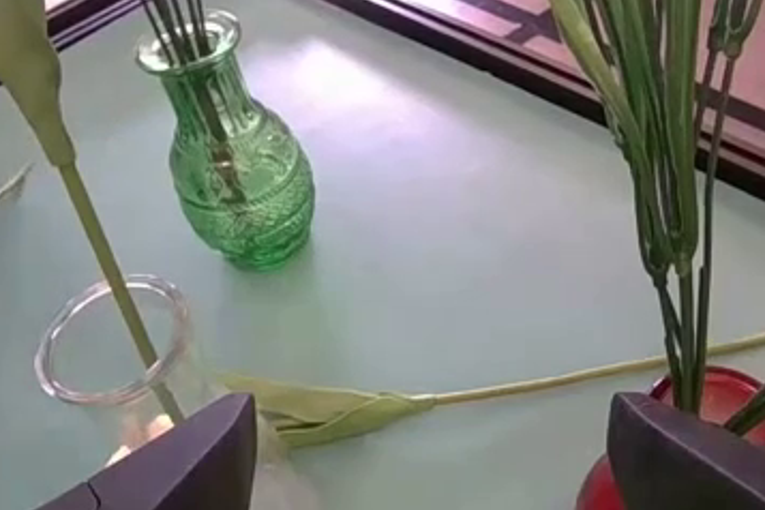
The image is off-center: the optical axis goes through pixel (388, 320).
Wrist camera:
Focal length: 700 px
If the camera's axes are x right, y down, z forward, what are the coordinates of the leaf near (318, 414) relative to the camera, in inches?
(-1.2, 1.8, 12.5)
